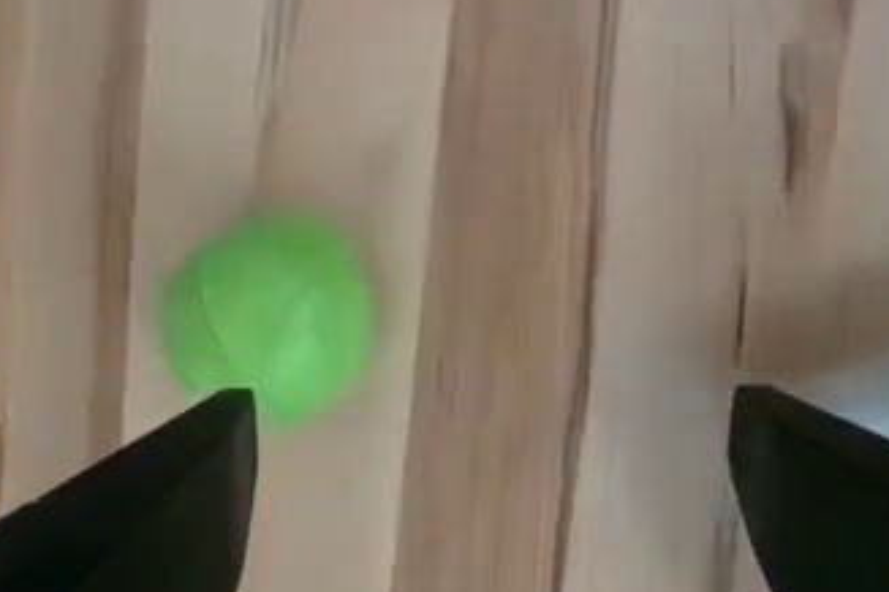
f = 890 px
The separation between the fingertips and the round green ball measures 9.6cm.
